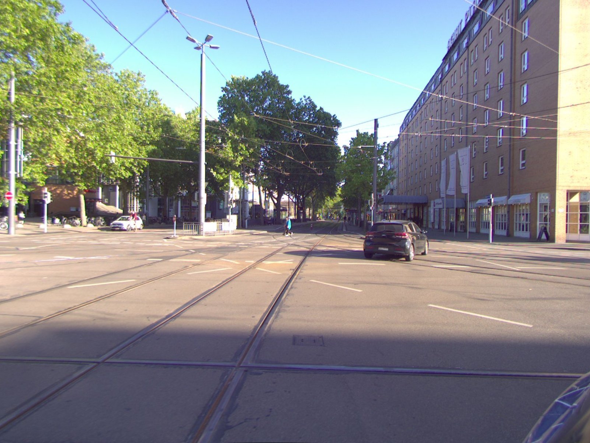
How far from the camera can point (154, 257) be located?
11682 millimetres

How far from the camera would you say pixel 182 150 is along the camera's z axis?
184 ft

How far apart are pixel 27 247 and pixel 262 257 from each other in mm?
9618

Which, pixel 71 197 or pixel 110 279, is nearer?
pixel 110 279

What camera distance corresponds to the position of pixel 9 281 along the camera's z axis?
699cm

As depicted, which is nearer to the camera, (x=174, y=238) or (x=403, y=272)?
(x=403, y=272)

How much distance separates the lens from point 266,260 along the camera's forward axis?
11.7 m

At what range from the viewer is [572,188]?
97.1ft

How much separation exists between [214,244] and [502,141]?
109ft

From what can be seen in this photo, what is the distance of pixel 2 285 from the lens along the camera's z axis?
6.57m

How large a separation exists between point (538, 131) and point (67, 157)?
1582 inches

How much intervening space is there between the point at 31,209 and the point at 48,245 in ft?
197

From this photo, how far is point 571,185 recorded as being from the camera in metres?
28.4

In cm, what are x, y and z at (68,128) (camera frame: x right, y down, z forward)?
(-2306, -911, 3584)

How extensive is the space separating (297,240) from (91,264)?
12.4 m

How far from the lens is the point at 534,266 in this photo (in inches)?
466

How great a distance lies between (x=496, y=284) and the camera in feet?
27.8

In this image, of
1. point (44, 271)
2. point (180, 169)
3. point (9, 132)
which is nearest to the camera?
point (44, 271)

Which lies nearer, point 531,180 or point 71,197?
point 531,180

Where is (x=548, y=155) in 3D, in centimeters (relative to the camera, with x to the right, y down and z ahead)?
(1974, -492, 2983)

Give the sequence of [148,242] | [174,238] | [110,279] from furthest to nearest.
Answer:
[174,238] > [148,242] > [110,279]

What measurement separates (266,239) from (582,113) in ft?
82.4

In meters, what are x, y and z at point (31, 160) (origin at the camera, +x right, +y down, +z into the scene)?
(-26.22, -5.87, 34.81)
